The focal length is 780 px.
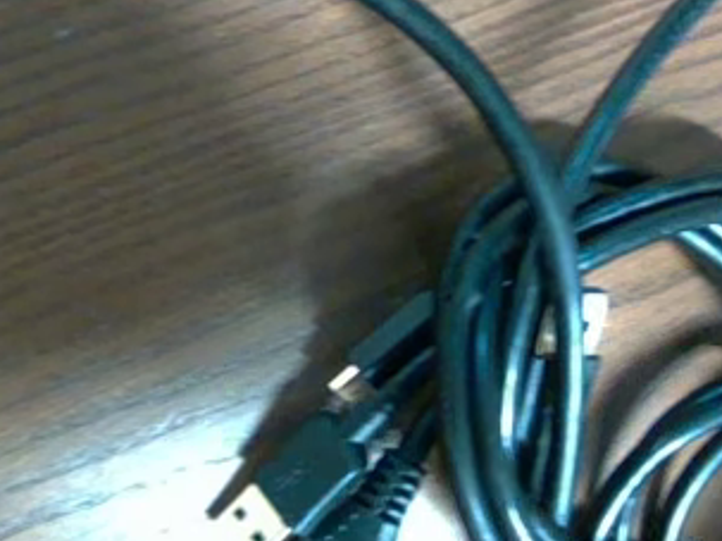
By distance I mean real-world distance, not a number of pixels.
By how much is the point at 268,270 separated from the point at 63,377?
1.67 inches

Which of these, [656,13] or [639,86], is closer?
[639,86]

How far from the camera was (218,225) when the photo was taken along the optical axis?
0.472 feet

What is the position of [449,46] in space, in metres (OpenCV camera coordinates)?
(0.014, -0.036, 0.127)

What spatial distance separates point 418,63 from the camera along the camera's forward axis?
0.513ft

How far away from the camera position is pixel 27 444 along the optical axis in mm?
134

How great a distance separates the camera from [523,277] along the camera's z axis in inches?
5.30

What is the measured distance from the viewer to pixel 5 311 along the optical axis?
5.19 inches

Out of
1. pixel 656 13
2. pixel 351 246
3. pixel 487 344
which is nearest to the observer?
pixel 487 344

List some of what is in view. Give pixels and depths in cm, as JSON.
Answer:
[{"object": "coil", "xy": [716, 461], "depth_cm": 17.3}, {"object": "knot", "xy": [556, 246], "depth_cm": 13.1}]

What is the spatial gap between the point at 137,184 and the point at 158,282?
1.8 cm

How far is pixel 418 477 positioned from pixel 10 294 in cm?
8.0

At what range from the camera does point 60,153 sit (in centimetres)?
13.4

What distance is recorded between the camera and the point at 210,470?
0.145 meters

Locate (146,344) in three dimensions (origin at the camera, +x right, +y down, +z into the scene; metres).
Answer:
(-0.040, 0.014, 0.140)

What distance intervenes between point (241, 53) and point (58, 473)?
8.4 cm

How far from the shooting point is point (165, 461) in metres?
0.142
